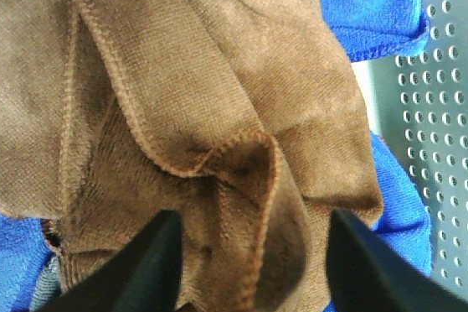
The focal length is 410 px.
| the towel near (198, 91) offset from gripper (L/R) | Left: 0.7 inches. |
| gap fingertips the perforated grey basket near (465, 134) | 4.7 inches. |
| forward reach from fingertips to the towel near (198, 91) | 1.4 inches. |
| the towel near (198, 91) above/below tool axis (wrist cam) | Up: 1.4 inches. |
